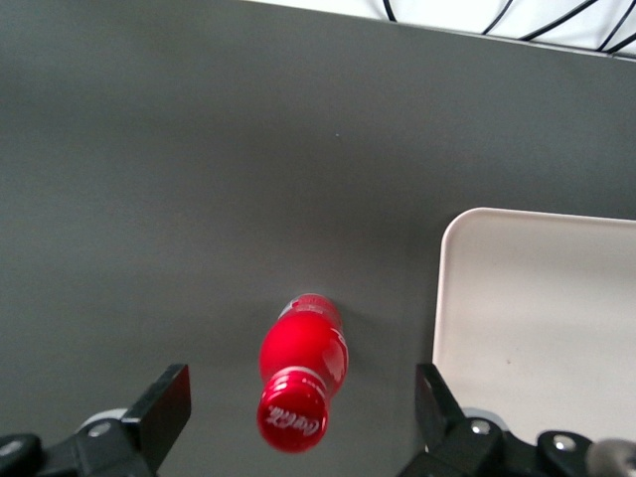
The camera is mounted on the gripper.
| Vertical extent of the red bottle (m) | 0.188 |
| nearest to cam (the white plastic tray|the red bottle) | red bottle |
